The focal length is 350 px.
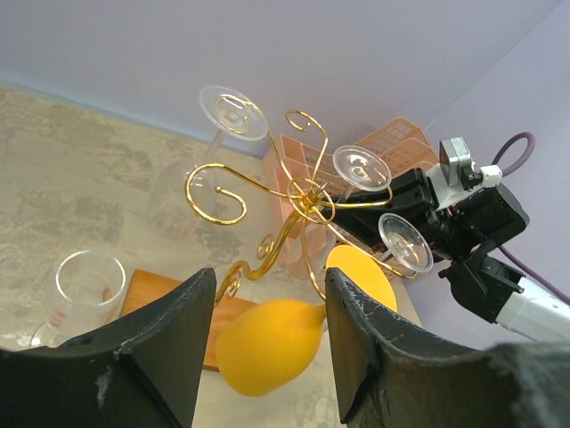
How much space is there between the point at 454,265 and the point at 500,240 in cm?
6.1

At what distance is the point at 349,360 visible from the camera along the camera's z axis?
0.096 meters

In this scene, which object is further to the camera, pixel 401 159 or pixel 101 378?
pixel 401 159

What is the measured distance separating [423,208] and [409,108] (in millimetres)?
630

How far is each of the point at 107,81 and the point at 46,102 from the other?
113 mm

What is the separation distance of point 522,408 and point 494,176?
37.8cm

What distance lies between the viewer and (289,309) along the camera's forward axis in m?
0.308

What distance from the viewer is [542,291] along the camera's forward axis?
418 mm

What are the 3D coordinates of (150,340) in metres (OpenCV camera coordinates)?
(-0.030, 0.027, 0.075)

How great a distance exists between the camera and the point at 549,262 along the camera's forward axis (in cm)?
72.4

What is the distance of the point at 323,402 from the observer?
0.588m

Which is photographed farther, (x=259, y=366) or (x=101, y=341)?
(x=259, y=366)

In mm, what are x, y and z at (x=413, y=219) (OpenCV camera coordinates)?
(146, 3, 408)

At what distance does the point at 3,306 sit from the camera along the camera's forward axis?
41.5cm

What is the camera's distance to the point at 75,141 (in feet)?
2.001

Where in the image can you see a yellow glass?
(267, 343)

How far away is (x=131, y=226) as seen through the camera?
576 mm

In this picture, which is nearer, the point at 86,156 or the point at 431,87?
the point at 86,156
